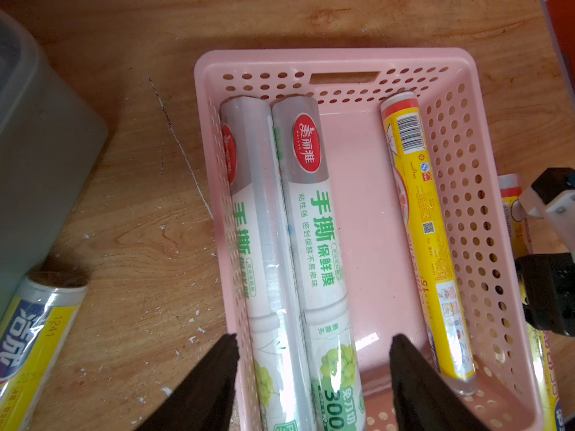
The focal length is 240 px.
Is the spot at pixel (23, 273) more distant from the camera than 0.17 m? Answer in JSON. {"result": true}
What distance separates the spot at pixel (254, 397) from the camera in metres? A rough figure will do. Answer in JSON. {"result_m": 0.20}
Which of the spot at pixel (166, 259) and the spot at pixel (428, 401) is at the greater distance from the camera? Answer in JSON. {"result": "spot at pixel (166, 259)"}
